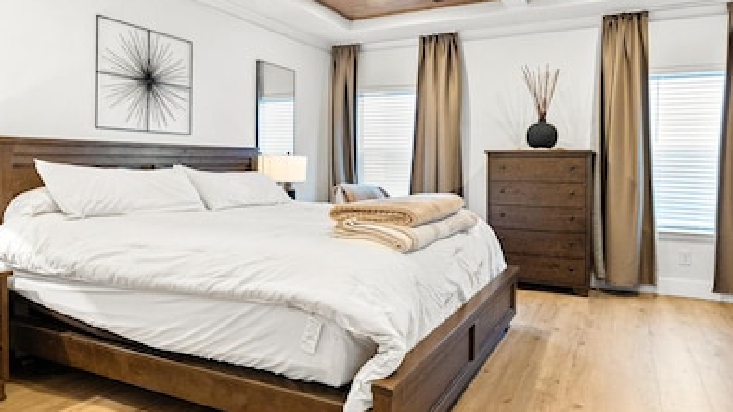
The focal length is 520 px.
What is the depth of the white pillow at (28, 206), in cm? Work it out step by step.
Opposite edges: (3, 217), (59, 208)
Actual span ≈ 32.2 cm
Span in the image = √((59 − 3)² + (217 − 208)²) = 57 px
Distance from the camera = focal length × actual span ÷ span in the image = 520 × 32.2 ÷ 57 = 293.8 cm
